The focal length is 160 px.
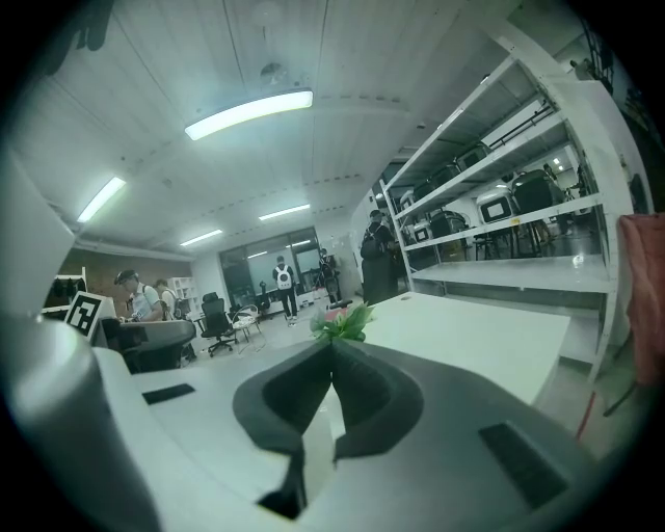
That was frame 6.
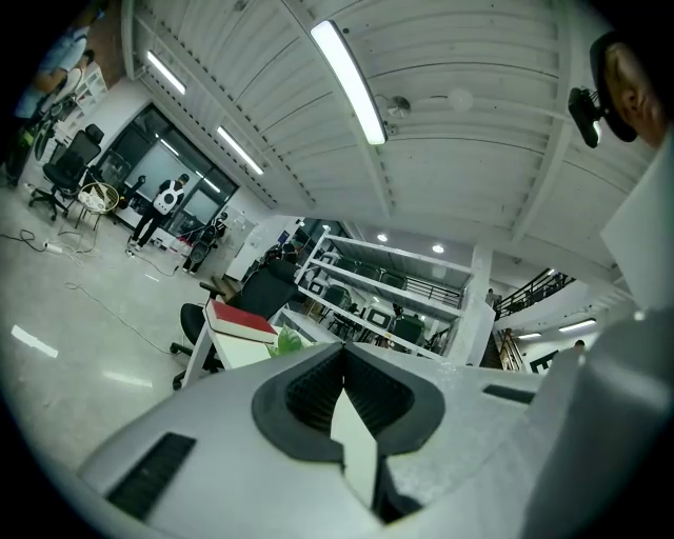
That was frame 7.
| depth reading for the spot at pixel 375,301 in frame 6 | 1.28 metres |
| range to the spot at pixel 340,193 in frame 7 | 2.81 metres |
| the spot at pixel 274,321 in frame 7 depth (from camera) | 1.91 metres |
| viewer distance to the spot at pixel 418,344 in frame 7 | 1.29 metres |
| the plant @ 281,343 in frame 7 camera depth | 0.31 metres |
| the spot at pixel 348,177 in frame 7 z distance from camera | 2.34 metres |
